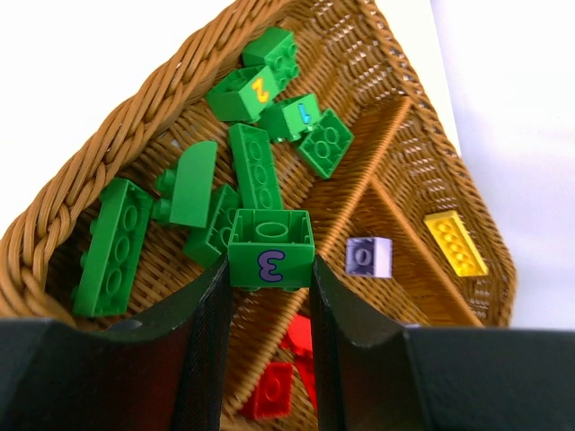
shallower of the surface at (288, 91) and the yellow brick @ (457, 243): the surface at (288, 91)
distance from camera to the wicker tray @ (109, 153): 14.5 cm
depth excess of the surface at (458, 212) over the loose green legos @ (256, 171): 12.8 cm
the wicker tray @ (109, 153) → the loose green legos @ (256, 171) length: 9.2 cm
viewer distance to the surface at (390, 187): 32.7 cm
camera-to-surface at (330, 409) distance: 7.3 cm
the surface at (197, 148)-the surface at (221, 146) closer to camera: the surface at (197, 148)
